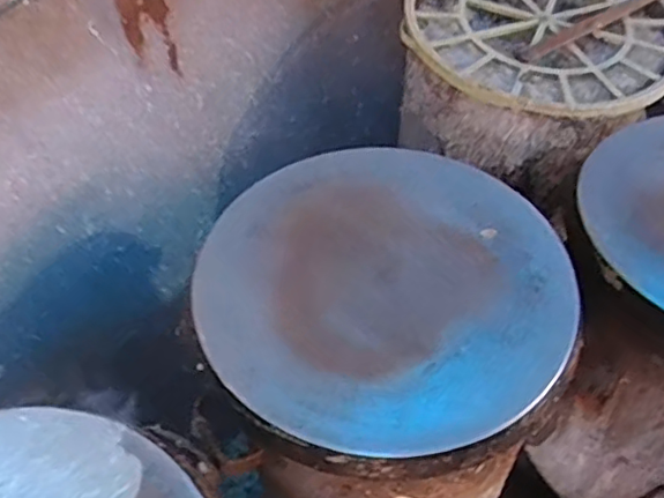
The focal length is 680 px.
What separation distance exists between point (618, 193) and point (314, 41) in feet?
2.147

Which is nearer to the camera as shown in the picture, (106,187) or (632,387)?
(632,387)

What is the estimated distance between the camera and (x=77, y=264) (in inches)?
37.88

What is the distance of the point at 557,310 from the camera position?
66.2 centimetres

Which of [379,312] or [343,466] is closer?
[343,466]

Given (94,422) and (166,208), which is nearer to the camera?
(94,422)

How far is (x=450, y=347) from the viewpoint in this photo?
24.52 inches

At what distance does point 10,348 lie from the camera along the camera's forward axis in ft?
2.923

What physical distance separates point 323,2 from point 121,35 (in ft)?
1.362

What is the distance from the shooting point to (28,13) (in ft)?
2.620

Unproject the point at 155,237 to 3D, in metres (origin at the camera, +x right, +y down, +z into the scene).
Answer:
(-0.269, -0.015, 1.078)

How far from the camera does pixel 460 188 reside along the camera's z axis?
29.92 inches

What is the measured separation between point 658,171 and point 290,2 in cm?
65.5

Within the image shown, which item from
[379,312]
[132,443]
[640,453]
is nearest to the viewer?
[132,443]

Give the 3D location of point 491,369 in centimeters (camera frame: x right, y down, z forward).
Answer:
(14.9, 11.2, 61.9)

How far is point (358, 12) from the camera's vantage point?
4.155 ft

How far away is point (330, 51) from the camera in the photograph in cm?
125.1

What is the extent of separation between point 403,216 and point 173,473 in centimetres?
34.7

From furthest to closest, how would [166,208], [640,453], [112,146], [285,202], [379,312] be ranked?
[166,208] > [112,146] > [640,453] > [285,202] > [379,312]

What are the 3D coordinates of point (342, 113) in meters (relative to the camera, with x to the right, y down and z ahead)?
(0.023, -0.251, 1.315)

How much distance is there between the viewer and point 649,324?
0.682 metres

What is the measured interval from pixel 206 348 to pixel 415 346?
19.4 cm

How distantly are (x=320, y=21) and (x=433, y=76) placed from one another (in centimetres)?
29.9
